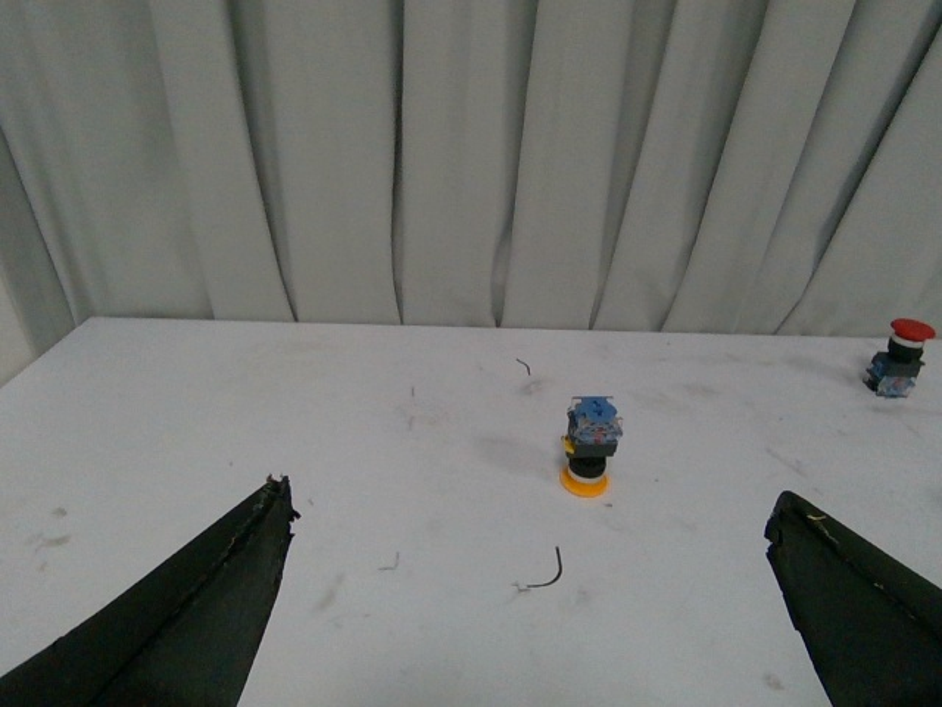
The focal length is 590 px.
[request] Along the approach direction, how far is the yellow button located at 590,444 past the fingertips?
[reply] 0.270 metres
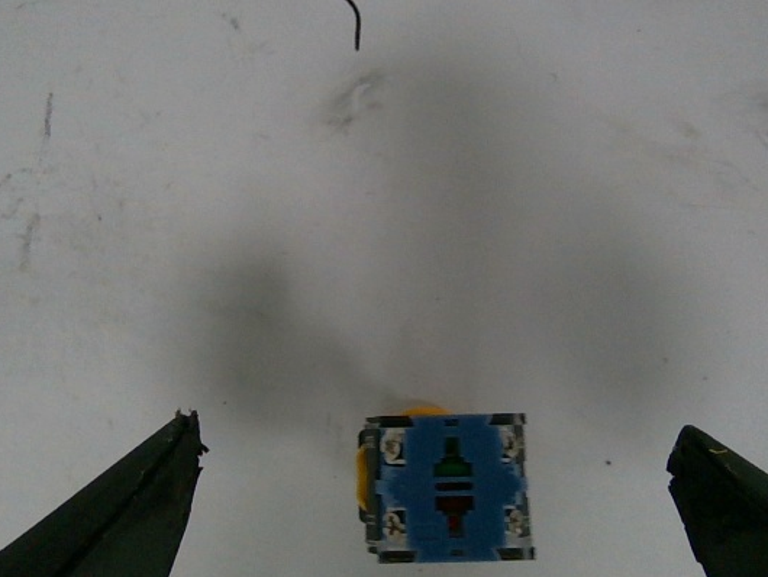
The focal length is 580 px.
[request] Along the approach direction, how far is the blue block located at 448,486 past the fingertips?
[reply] 0.005 metres
